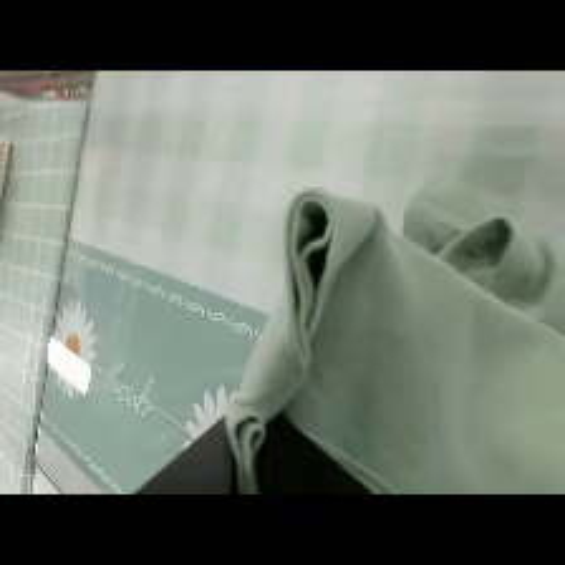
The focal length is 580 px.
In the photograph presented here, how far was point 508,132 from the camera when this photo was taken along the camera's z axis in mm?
336

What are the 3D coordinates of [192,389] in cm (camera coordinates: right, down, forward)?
(-4.9, 7.1, 54.2)

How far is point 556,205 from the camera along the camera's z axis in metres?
0.314

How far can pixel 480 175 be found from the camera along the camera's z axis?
346mm

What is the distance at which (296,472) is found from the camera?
0.142 metres

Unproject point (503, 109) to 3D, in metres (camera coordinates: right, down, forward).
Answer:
(0.150, -0.119, 0.339)

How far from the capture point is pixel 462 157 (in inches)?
13.99

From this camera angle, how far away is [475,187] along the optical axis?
347 millimetres

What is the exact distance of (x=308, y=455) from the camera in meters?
0.153

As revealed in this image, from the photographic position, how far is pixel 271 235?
0.476 meters

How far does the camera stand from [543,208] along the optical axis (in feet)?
1.047
